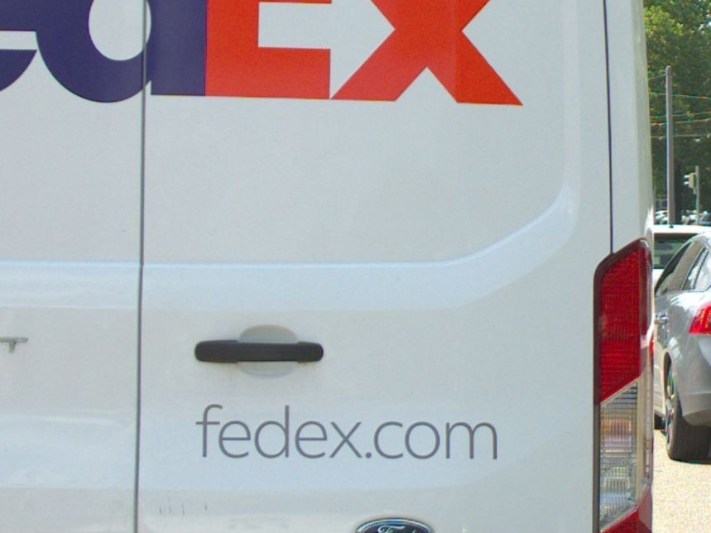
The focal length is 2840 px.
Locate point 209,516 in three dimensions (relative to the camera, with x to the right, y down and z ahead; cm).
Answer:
(-27, 46, 519)

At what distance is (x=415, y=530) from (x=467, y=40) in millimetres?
909

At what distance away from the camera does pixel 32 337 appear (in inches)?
208

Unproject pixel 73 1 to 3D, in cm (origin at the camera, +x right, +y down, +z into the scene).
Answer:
(-53, -49, 529)

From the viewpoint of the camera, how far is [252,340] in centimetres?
522

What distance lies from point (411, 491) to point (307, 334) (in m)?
0.35

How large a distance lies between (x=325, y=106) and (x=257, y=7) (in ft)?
0.72

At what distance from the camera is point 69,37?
17.4ft

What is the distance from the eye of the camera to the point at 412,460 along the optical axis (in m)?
5.23

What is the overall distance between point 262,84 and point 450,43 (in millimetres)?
363

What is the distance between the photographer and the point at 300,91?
528 centimetres

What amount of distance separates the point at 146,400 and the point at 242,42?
2.26 ft

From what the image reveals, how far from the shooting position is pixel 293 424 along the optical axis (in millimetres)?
5217

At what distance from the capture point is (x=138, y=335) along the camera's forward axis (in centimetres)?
526

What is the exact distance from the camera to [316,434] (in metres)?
5.22

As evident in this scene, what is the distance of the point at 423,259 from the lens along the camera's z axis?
526 centimetres

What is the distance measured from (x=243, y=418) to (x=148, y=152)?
1.71 ft

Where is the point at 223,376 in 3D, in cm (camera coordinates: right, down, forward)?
(-24, 20, 521)
